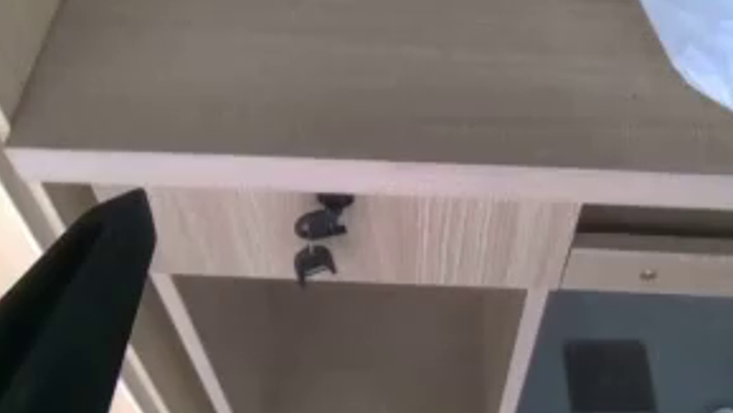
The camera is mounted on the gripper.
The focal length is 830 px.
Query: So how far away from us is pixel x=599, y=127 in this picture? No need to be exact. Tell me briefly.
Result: Depth: 0.46m.
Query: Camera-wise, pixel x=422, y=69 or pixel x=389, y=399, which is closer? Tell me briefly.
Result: I'd say pixel x=422, y=69.
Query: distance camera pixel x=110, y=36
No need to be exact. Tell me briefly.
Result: 0.51m or so.
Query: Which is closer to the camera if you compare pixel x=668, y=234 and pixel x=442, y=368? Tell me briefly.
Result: Going with pixel x=668, y=234.
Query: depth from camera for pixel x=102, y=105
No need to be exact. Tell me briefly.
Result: That's 0.48m.
